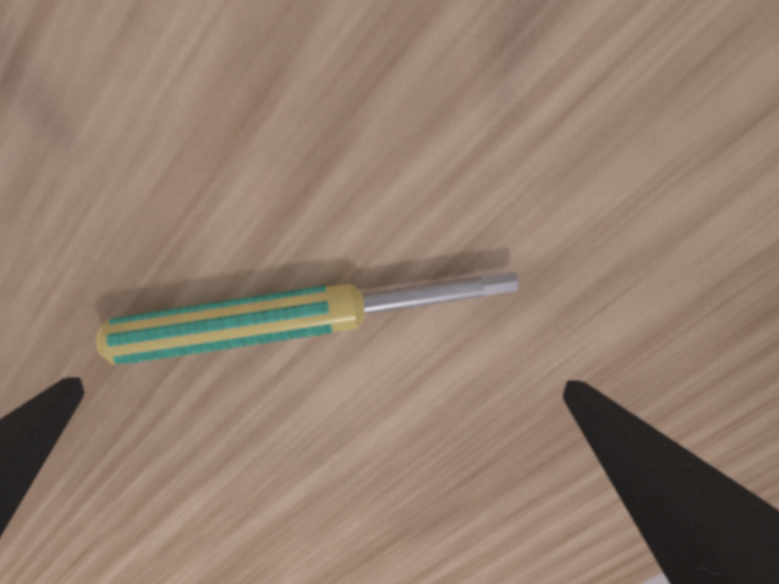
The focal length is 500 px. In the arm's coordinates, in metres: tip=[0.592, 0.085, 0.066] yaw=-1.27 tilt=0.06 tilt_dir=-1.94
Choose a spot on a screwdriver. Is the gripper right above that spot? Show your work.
Screwdriver: pixel (274, 317)
Going straight down, the gripper lands at: (314, 265)
Error right in the picture ≈ -0.011 m
Error up in the picture ≈ -0.009 m
Picture right, in the arm's axes = (cos(yaw), sin(yaw)) = (cos(-1.27), sin(-1.27)) = (0.296, -0.955)
Picture up, in the arm's axes = (-sin(yaw), cos(yaw)) = (0.955, 0.296)
Move = error right · picture right + error up · picture up = -0.011 · (0.296, -0.955) + (-0.009) · (0.955, 0.296) = (-0.012, 0.008) m
Target = tip + move = (0.592, 0.085) + (-0.012, 0.008) = (0.580, 0.093) m
Length of the move = √((-0.012)² + 0.008²) = 0.014 m
Lined up (within 0.02 m)? 0.014 < 0.02, so yes
